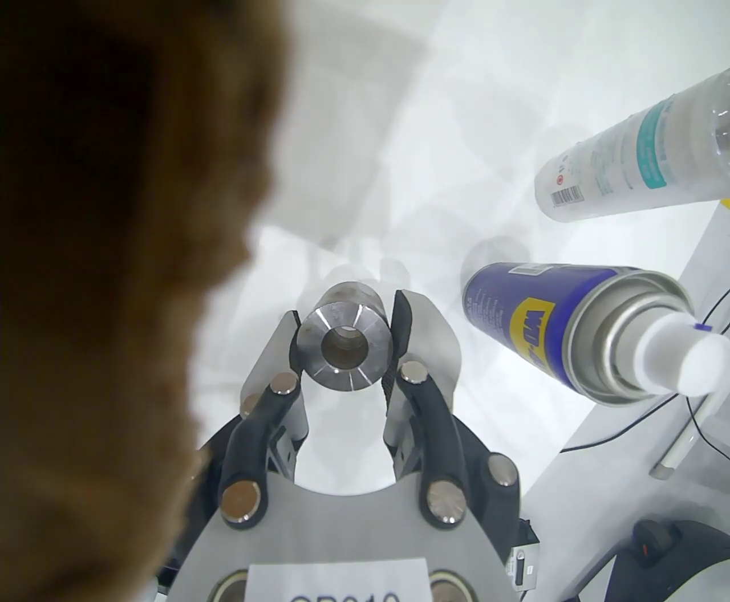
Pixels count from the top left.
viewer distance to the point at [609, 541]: 85.5 centimetres
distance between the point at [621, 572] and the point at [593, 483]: 37.2 centimetres
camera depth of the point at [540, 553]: 87.1 centimetres
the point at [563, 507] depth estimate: 83.3 centimetres
